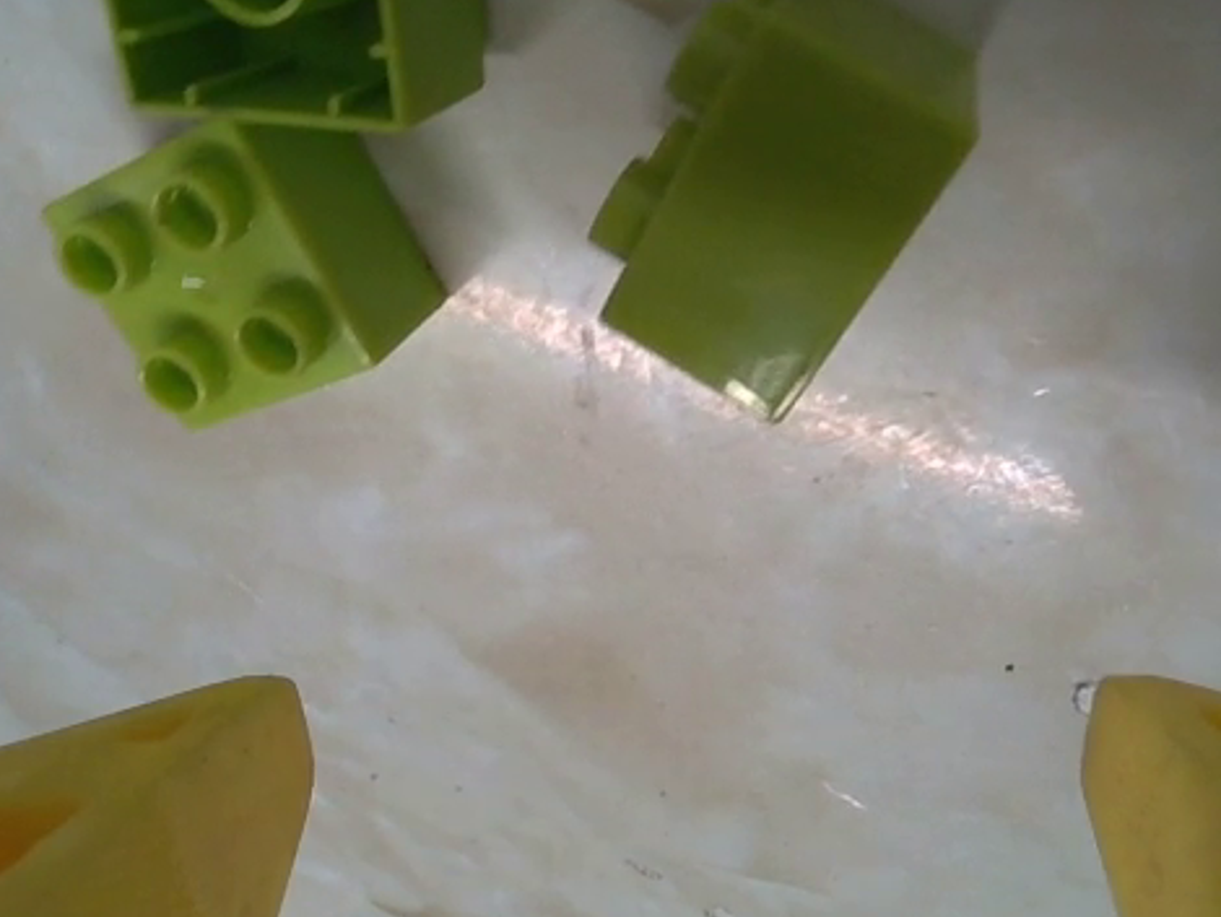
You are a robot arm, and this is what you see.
**Work out how far the small green brick located at (255, 263) is from the camera's viewpoint.
1) 173 mm 2) 113 mm**
2)

**teleop here, will the small green brick located at (255, 263) fit between the pads at 10 mm open?
1) No 2) Yes**
1)

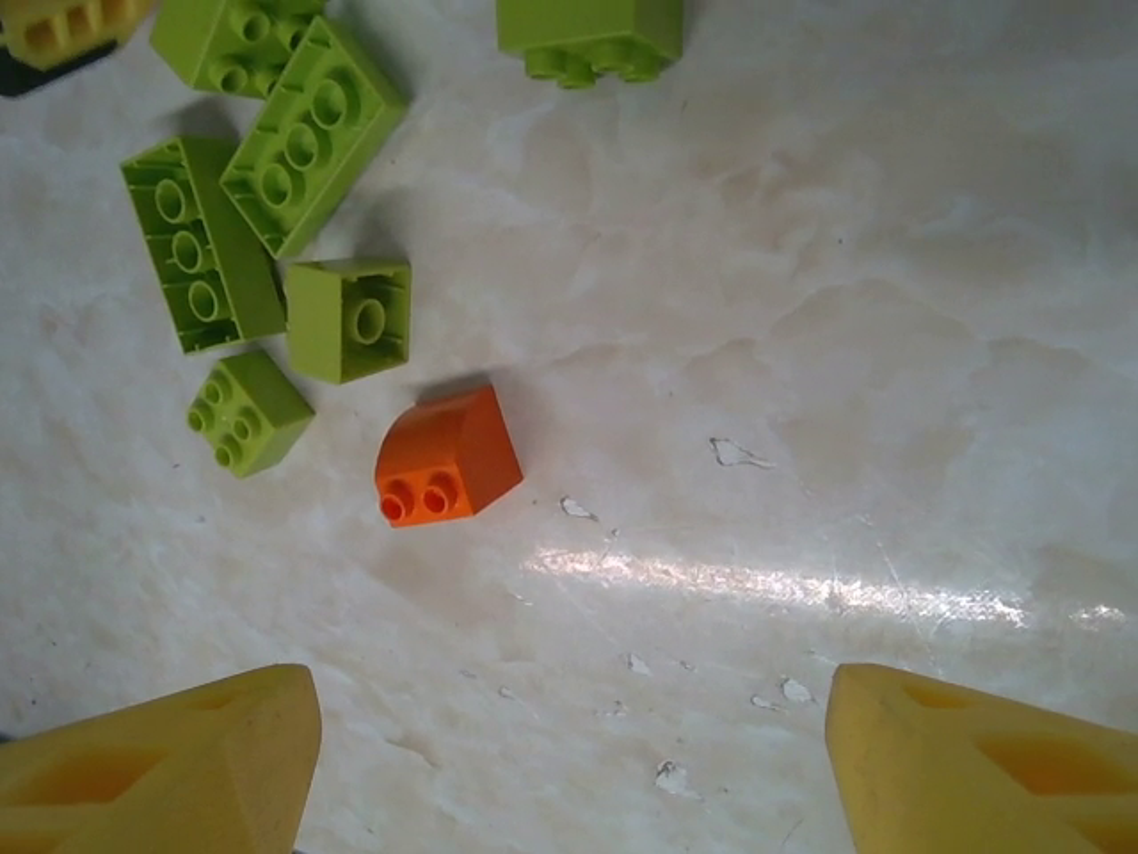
**Work out how far the orange lego located at (448, 461) is from the camera's viewpoint.
1) 33 mm 2) 107 mm 3) 193 mm 4) 60 mm**
3)

**teleop here, will the orange lego located at (448, 461) fit between the pads at 92 mm open?
1) No 2) Yes**
2)

